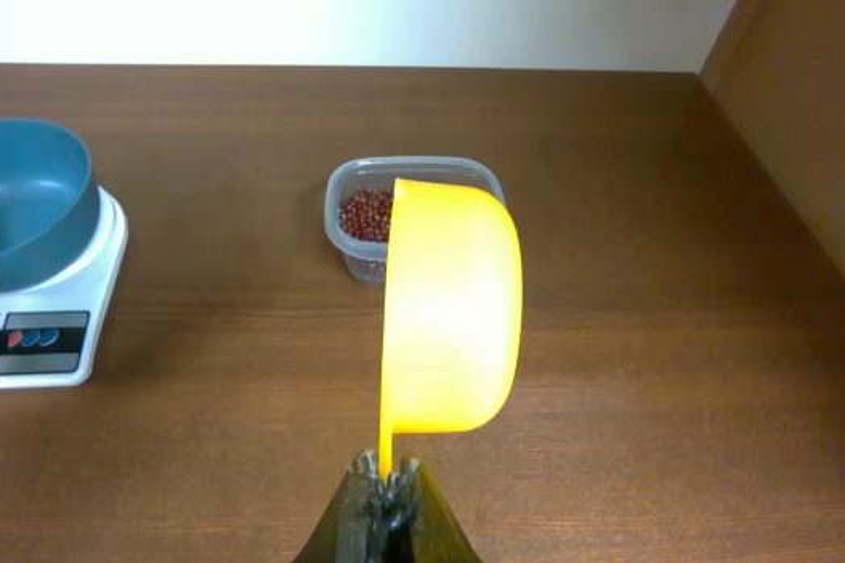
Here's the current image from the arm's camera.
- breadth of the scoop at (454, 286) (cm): 2.7
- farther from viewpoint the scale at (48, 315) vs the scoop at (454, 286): scale
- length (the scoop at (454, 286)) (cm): 5.4
